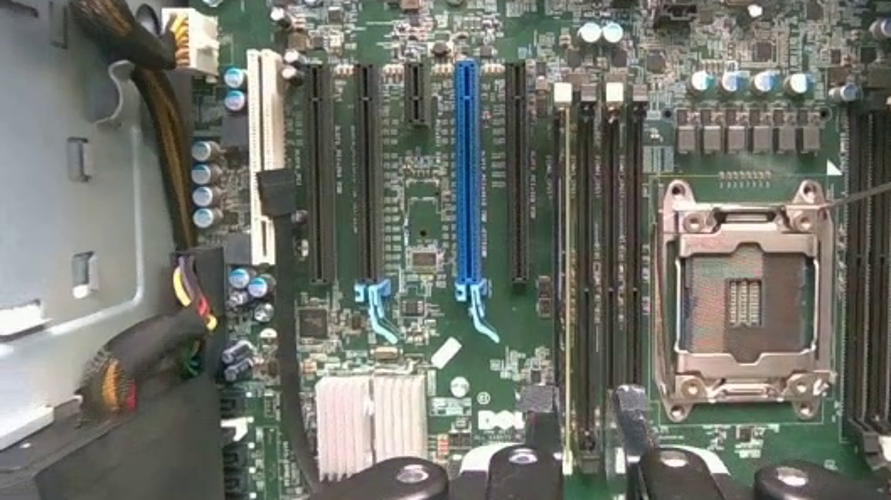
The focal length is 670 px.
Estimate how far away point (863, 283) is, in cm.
28.2
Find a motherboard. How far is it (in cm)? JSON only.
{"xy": [570, 170], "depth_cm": 27.7}
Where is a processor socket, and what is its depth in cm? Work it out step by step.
Location: (743, 273)
Endpoints: (741, 203), (744, 400)
Span in pixels = sqrt((744 - 741)^2 + (400 - 203)^2) = 197 px
Physical span ≈ 8.4 cm
Depth = focal length * physical span / span in pixels = 670 * 8.4 / 197 = 28.6 cm
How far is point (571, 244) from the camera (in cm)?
27.9
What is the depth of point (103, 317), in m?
0.229
